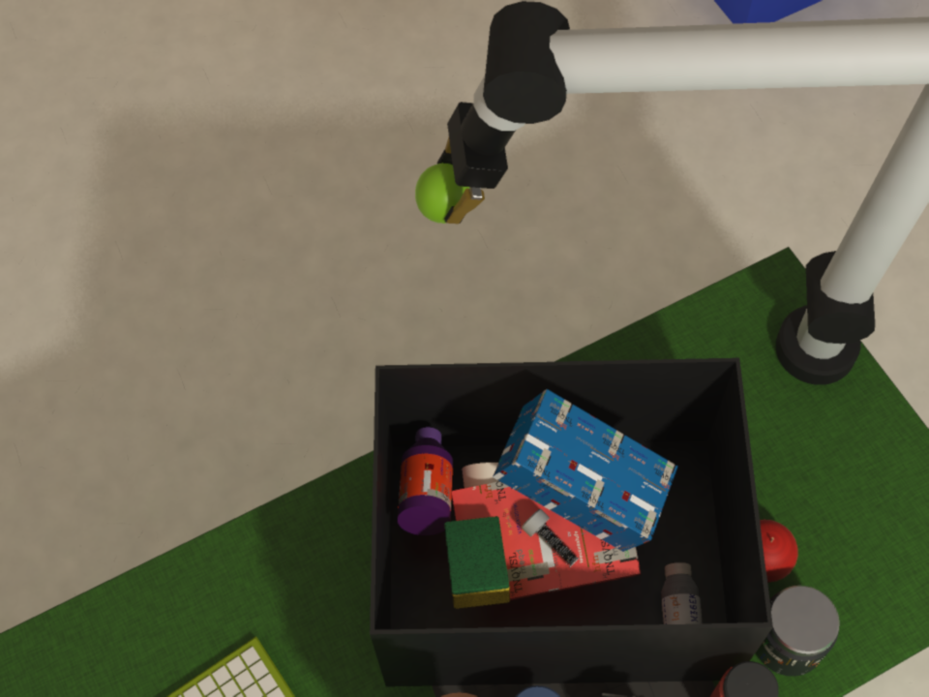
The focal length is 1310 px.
Input: Does the sponge located at (477, 562) fit in 0.3 feet of space side to side? Yes or no?
Output: yes
Input: What distance separates the bolt located at (549, 536) from the camera? Give it in feet. A rough figure will do. Tell me briefly.
Output: 5 feet or so.
